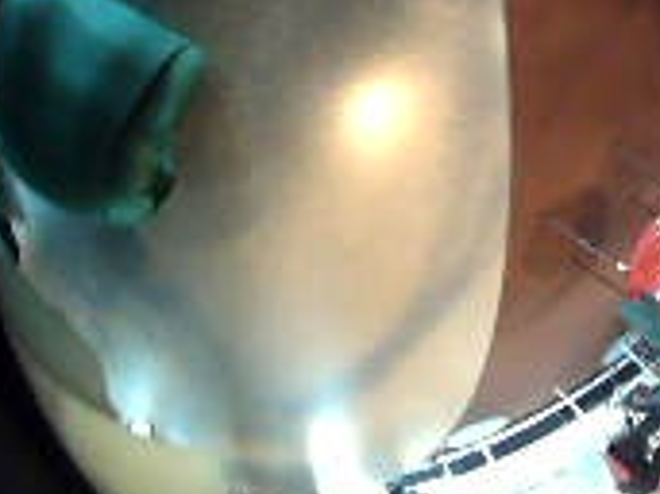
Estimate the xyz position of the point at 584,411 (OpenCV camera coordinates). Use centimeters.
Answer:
(223.7, 200.0, 218.8)

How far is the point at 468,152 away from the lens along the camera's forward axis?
0.063m

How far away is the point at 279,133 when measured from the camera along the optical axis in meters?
0.064

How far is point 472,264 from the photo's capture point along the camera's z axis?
8.6cm

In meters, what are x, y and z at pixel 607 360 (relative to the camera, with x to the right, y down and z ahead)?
(2.599, 1.509, 2.143)

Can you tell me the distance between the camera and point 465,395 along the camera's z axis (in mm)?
142

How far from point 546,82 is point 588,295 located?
145.7cm

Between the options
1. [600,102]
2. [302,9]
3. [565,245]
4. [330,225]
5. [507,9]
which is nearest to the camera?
[302,9]

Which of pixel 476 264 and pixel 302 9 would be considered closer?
pixel 302 9

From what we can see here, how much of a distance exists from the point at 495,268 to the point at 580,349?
2.691 meters

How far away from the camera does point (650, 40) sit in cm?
42.1

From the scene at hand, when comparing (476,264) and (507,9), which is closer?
(476,264)

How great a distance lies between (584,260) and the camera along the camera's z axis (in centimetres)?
115.3

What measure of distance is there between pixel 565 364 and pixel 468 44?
111.32 inches

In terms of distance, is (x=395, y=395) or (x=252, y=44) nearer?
(x=252, y=44)

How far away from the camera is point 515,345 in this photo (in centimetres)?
158.0

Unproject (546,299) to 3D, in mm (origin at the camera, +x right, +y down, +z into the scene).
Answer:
(1106, 367, 1325)

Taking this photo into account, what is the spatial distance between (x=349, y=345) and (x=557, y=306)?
5.968 feet

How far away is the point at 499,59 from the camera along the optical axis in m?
0.048

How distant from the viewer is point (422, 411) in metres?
0.147

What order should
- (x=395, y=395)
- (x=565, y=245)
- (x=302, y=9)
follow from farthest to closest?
(x=565, y=245), (x=395, y=395), (x=302, y=9)

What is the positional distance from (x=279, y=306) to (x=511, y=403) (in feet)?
9.547

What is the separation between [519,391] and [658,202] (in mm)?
1899
